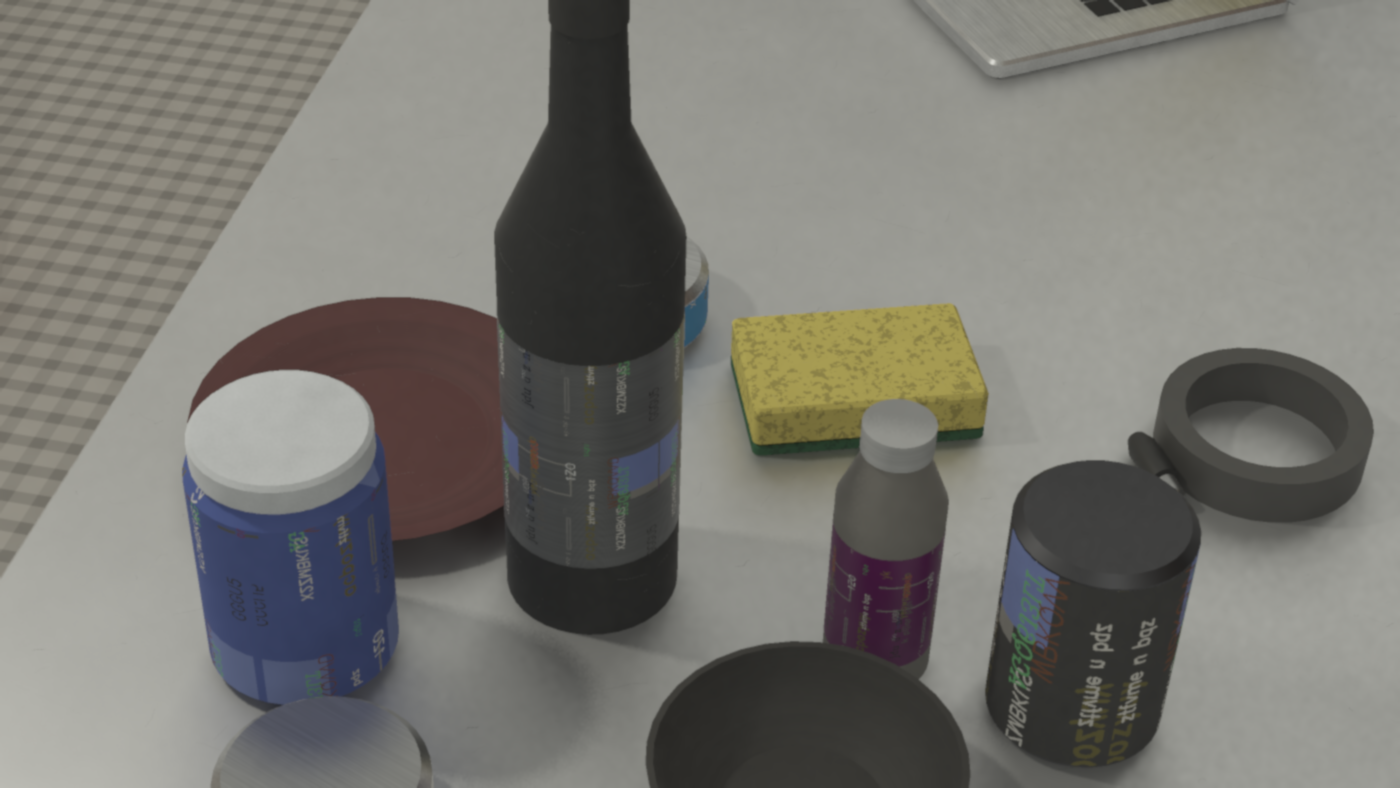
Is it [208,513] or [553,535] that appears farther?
[553,535]

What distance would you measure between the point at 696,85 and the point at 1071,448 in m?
0.363

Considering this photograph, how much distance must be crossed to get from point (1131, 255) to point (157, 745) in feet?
1.880

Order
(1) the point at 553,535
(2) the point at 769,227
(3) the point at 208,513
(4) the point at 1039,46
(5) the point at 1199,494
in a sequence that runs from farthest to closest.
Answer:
(4) the point at 1039,46, (2) the point at 769,227, (5) the point at 1199,494, (1) the point at 553,535, (3) the point at 208,513

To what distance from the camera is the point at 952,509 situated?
1.068m

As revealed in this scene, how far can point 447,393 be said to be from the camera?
1.116m

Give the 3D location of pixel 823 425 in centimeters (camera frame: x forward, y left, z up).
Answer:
(108.6, -5.8, -1.5)

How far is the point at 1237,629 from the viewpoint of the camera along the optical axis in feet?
3.324

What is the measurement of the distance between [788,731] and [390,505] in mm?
224

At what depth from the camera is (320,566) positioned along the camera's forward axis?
91.1cm

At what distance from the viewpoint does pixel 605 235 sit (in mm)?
876

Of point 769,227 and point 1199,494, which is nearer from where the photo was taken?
point 1199,494

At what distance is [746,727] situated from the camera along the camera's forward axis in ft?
3.106

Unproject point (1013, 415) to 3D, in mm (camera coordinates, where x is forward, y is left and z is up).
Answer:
(1121, -152, -10)

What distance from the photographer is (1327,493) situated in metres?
1.062

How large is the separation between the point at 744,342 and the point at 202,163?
1.757 metres

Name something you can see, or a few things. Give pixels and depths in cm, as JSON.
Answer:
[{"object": "plug", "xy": [1152, 459], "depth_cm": 107.8}]

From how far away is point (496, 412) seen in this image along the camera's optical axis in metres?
1.103
